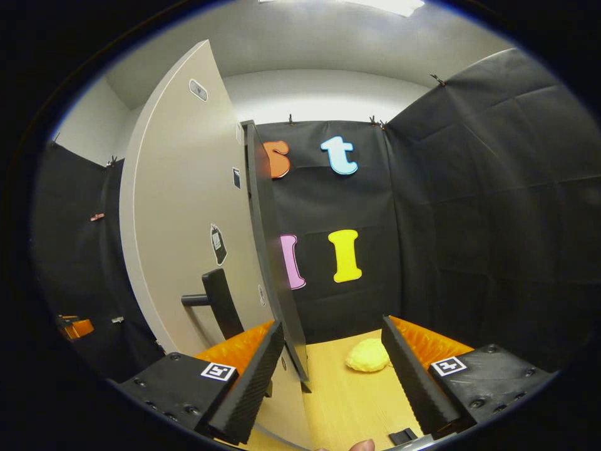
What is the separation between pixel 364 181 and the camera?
1.027 meters

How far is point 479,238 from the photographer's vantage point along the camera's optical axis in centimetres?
50.7

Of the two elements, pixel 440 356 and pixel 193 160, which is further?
pixel 193 160

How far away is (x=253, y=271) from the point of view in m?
0.364

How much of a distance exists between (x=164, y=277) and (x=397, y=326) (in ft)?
0.523

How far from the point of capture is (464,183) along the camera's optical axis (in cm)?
55.5

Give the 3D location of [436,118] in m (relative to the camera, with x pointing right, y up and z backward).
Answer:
(0.559, 0.540, -0.606)

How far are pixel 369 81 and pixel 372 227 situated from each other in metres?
1.313

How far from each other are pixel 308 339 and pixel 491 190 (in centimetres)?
117.8

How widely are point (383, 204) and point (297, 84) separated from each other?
110.1 centimetres

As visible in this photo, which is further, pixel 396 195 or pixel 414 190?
pixel 396 195

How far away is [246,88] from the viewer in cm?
105.8

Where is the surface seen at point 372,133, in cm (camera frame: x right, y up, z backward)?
(41.8, 64.8, -106.0)

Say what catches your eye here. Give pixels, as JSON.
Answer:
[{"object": "table", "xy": [351, 401]}]

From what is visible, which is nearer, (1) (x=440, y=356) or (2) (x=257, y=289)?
(1) (x=440, y=356)

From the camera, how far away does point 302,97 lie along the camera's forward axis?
1.078 m

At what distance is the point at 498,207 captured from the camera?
414 millimetres

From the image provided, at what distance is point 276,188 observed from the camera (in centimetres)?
98.5
